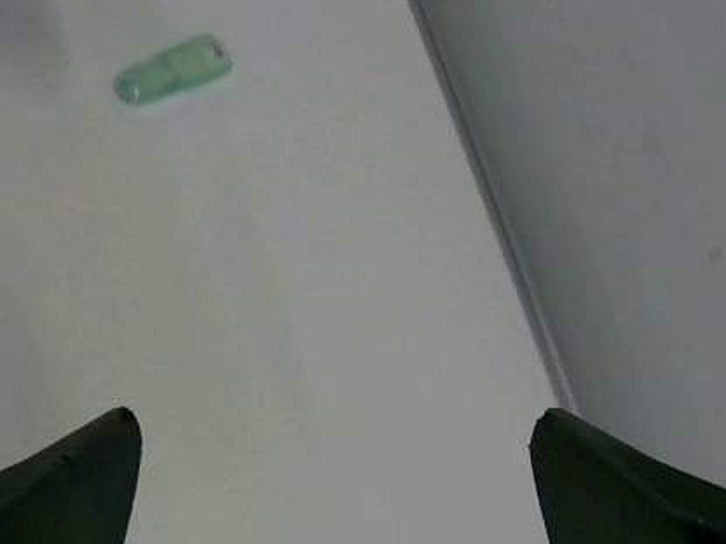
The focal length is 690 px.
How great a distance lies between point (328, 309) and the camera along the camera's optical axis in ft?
1.459

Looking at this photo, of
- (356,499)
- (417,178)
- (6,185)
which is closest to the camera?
(6,185)

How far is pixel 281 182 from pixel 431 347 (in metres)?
0.158

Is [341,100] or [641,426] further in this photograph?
[641,426]

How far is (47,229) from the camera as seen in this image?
34.5 centimetres

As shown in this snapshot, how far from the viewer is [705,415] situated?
1.893 feet

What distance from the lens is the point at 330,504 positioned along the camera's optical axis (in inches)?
15.49

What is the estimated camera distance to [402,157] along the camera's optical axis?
1.793 ft

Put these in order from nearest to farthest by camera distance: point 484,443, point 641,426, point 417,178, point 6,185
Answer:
point 6,185 → point 484,443 → point 417,178 → point 641,426

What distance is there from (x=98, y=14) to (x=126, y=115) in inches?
2.59

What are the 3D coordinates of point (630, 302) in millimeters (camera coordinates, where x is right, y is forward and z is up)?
(236, 610, -28)

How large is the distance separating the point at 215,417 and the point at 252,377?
34 millimetres

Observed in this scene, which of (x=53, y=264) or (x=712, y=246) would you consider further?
(x=712, y=246)

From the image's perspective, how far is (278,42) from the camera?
50.2 centimetres

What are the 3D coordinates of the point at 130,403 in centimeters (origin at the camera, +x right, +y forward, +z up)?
(-11.8, 34.0, -6.7)

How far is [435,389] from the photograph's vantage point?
482mm

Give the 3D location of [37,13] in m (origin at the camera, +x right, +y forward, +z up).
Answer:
(-0.180, 0.386, 0.143)

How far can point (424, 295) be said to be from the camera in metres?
0.509

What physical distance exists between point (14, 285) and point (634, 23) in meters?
0.509

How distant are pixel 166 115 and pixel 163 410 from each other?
17.8 centimetres

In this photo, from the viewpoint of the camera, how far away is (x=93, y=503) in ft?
0.385

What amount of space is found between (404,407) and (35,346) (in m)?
0.235

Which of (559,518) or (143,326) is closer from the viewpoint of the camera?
(559,518)
